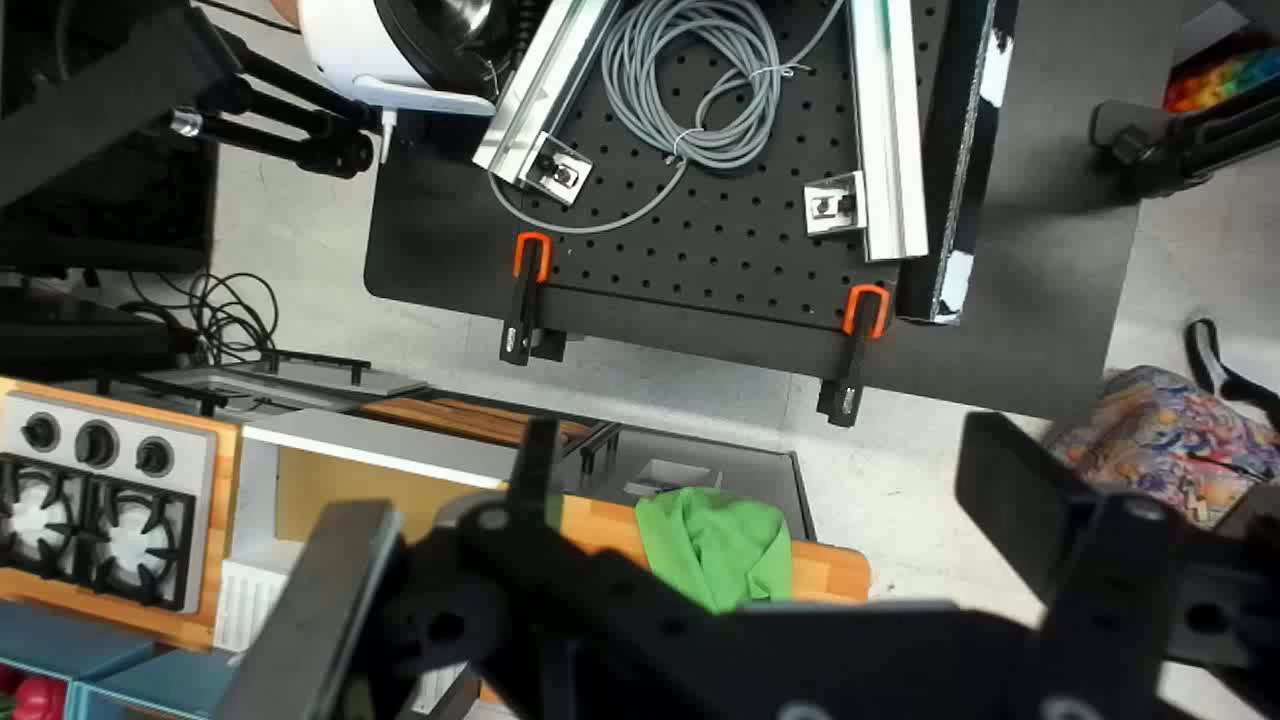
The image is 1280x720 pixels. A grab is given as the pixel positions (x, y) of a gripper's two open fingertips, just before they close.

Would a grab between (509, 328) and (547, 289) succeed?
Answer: No

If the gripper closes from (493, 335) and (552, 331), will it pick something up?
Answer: Yes

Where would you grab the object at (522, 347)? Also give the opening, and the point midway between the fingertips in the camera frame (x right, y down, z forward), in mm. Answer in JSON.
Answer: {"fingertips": [[508, 294], [551, 301]], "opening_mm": 38, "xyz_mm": [-90, -52, 612]}

